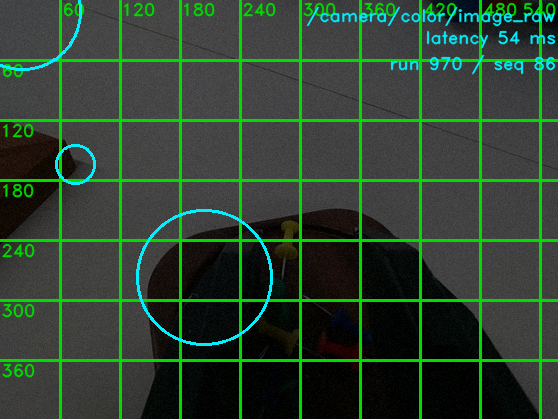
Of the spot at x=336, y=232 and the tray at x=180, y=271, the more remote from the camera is the spot at x=336, y=232.
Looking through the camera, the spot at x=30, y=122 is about 15.8 centimeters away.
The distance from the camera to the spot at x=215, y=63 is 21.1 centimeters.
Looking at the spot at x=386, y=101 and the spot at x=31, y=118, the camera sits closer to the spot at x=31, y=118.
